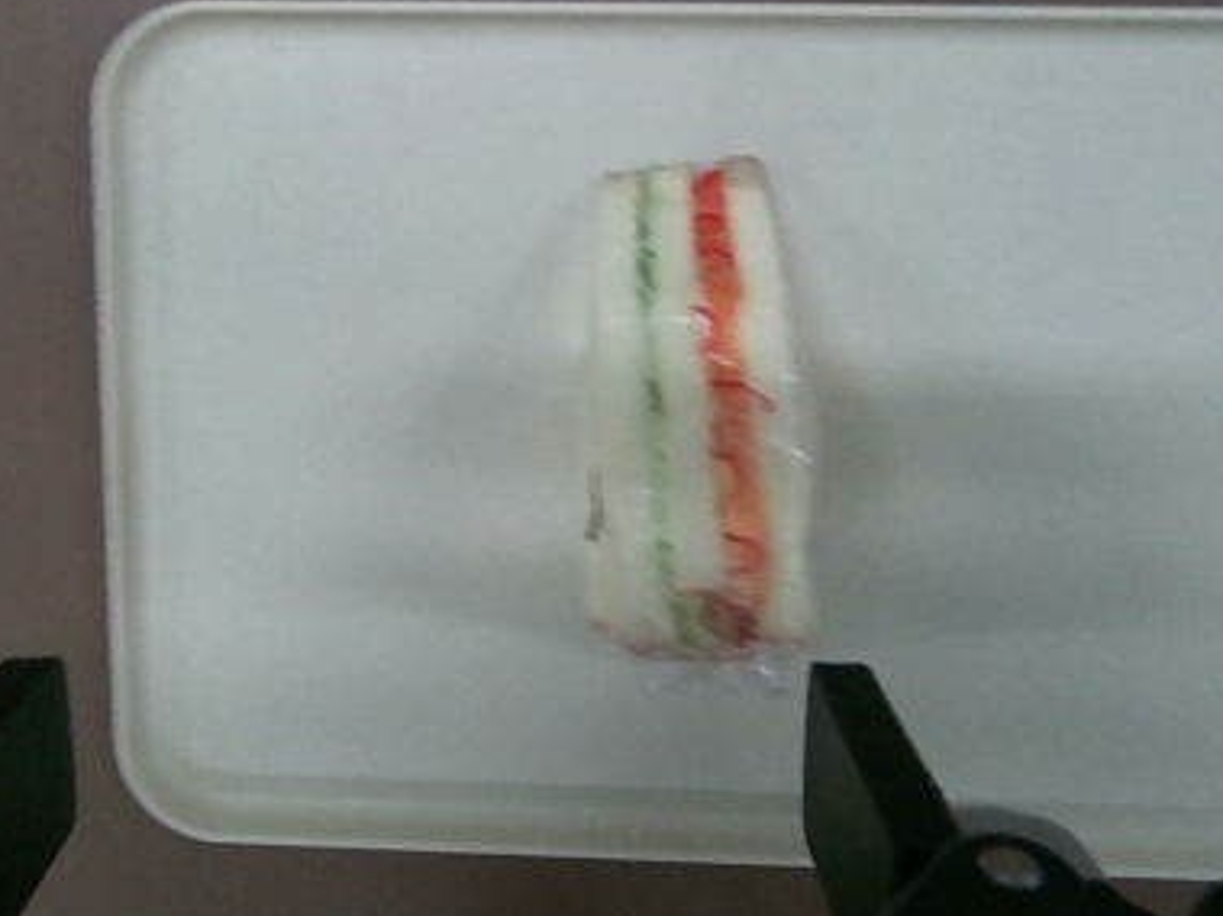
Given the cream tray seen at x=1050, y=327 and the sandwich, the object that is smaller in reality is the sandwich.
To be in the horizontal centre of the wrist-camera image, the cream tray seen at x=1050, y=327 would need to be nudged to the left.
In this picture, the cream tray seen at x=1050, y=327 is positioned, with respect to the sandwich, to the right.
